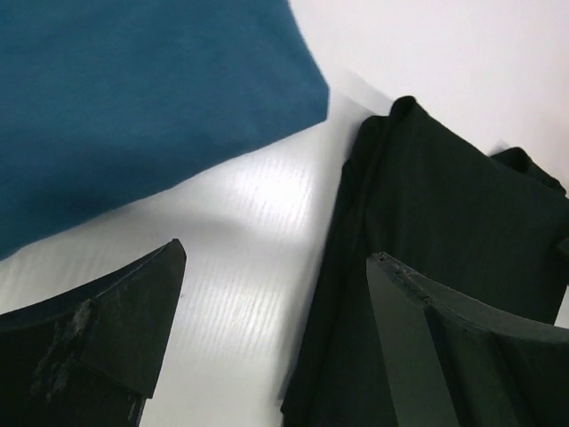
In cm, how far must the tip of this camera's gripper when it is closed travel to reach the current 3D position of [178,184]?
6.3

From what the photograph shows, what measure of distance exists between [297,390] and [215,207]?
0.129 meters

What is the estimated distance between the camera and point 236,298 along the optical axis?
20.2cm

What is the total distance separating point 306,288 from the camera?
224mm

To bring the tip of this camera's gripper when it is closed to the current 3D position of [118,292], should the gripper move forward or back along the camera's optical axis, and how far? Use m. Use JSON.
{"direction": "back", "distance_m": 0.054}

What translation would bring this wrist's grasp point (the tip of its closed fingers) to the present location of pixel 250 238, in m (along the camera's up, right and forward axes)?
(0.007, -0.015, 0.051)

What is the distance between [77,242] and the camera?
0.159m

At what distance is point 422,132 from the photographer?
21.7 cm

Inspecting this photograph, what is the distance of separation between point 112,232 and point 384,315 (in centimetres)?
12.8

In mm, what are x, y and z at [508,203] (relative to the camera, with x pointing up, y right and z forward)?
(12, 181, 283)

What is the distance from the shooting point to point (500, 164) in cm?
27.1

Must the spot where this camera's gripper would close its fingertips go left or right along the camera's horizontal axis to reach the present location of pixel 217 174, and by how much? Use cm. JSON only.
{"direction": "left", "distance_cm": 3.1}

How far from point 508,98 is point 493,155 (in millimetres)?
53

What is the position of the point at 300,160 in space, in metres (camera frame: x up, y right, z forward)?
(0.034, 0.008, 0.209)

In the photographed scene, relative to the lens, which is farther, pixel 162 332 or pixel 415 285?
pixel 162 332

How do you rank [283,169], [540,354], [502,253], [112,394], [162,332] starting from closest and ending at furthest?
[540,354], [112,394], [162,332], [283,169], [502,253]

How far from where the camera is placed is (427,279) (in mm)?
106

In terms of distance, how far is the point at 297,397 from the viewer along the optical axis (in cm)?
22.3

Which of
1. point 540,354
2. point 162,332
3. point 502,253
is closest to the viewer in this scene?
point 540,354

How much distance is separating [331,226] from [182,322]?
0.350 feet

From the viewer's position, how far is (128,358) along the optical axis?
101 mm

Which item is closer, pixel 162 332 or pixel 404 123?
pixel 162 332

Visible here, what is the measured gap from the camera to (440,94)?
10.26 inches

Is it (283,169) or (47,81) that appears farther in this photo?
(283,169)

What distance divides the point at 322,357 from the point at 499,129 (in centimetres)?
24.7

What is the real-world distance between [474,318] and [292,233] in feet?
0.471

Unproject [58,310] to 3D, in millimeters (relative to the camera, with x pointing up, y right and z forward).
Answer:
(-22, -53, 80)
